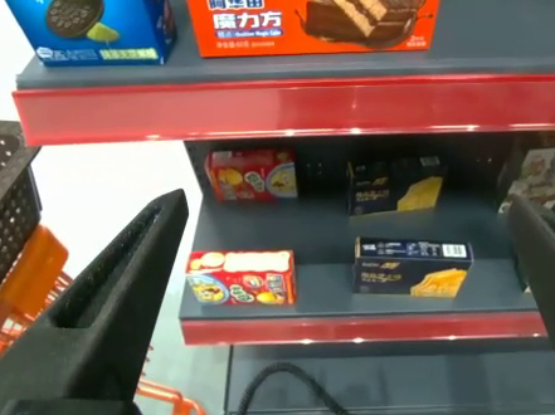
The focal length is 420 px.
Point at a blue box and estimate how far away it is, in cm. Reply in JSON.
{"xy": [83, 32], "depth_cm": 28.3}
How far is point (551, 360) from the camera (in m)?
0.99
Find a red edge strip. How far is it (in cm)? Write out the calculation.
Position in the image: (467, 102)
Edges: (365, 78), (367, 132)
Apparent span = sqrt((367 - 365)^2 + (132 - 78)^2) = 54 px
Physical span ≈ 3.7 cm
Depth = focal length * physical span / apparent span = 420 * 3.7 / 54 = 28.8 cm
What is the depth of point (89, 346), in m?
0.08
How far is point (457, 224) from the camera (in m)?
0.74
